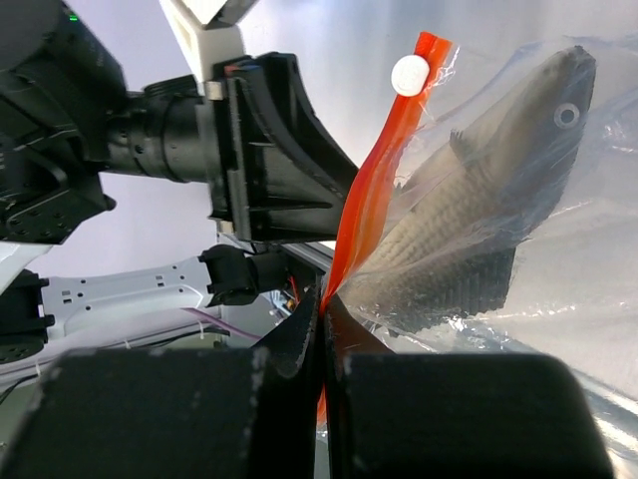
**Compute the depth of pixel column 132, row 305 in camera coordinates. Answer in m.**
0.491 meters

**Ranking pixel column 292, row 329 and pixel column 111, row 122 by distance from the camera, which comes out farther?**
pixel column 111, row 122

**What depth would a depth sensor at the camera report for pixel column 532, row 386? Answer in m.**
0.032 meters

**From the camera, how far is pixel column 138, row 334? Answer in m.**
0.822 meters

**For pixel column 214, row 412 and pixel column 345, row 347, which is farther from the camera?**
pixel column 345, row 347

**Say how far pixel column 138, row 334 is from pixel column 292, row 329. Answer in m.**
0.842 meters

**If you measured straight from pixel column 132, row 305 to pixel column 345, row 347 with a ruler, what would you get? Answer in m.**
0.478 meters

